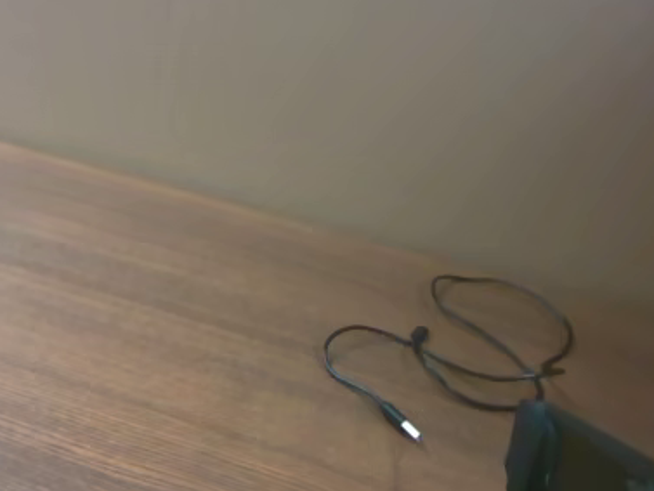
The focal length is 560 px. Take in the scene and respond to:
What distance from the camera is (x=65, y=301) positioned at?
39.9cm

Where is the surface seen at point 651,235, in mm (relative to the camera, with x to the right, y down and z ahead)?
(334, -12, 633)

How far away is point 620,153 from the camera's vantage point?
23.54 inches

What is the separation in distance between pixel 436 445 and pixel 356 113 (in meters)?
0.344

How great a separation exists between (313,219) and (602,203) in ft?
0.989

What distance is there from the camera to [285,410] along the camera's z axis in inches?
14.50

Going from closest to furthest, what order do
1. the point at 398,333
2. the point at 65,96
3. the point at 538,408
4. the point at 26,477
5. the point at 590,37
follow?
the point at 538,408 → the point at 26,477 → the point at 398,333 → the point at 590,37 → the point at 65,96

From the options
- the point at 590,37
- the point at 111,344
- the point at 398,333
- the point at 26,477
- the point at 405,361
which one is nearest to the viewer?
the point at 26,477

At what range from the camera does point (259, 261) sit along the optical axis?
0.531m

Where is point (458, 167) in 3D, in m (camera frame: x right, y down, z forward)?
(0.136, -0.083, 0.613)

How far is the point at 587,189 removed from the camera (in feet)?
2.020

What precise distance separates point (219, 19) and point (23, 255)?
0.999ft

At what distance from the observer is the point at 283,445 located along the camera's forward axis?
343mm

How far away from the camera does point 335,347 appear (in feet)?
1.454

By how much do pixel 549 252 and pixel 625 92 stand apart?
0.178 meters

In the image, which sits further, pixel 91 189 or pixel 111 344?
pixel 91 189

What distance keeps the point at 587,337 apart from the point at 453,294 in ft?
0.416

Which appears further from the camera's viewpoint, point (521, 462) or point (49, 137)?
point (49, 137)

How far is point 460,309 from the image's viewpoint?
553 mm

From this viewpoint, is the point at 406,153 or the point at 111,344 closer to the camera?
the point at 111,344

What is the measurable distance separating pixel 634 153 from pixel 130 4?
532 mm

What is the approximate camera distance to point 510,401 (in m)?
0.446

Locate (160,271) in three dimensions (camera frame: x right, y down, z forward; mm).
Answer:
(-143, 22, 470)
